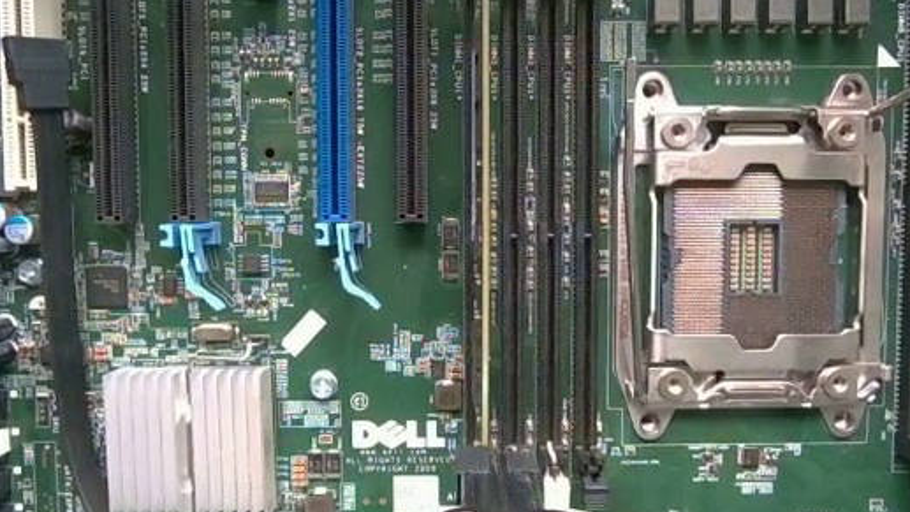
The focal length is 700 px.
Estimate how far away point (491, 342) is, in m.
0.19
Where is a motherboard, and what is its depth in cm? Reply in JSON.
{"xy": [513, 245], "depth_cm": 19.3}
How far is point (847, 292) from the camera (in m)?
0.19
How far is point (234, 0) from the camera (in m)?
0.19
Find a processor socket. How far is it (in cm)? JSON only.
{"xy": [759, 312], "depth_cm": 19.3}
